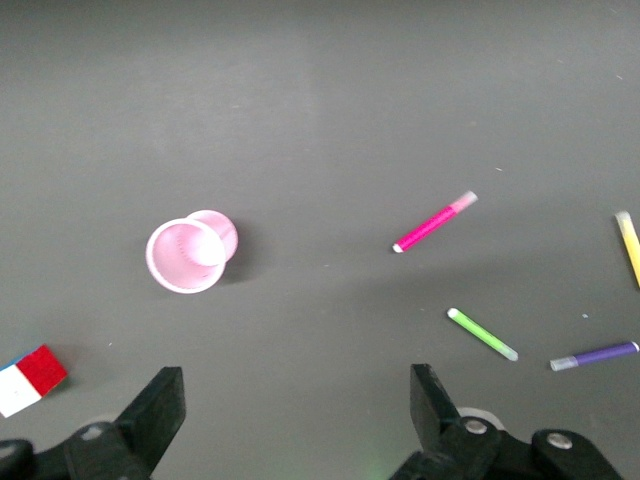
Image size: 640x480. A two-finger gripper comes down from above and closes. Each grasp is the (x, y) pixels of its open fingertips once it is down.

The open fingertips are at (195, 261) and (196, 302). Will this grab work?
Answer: Yes

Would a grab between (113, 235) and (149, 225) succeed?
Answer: No

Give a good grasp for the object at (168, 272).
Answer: [[206, 254], [242, 272]]

